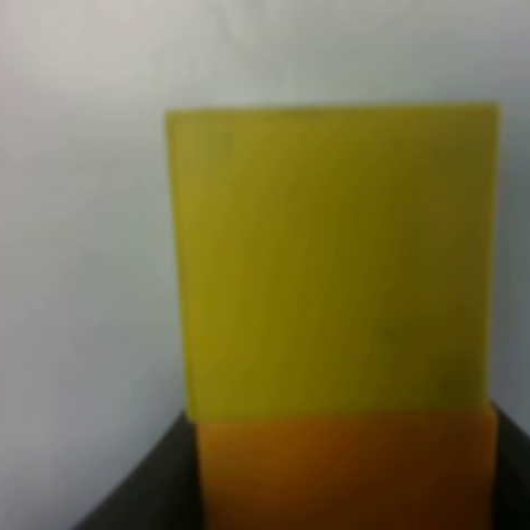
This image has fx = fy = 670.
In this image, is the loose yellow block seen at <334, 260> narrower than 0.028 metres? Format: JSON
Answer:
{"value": false}
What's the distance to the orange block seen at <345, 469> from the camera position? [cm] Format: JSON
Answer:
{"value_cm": 9.6}
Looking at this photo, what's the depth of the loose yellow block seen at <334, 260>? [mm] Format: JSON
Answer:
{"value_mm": 90}
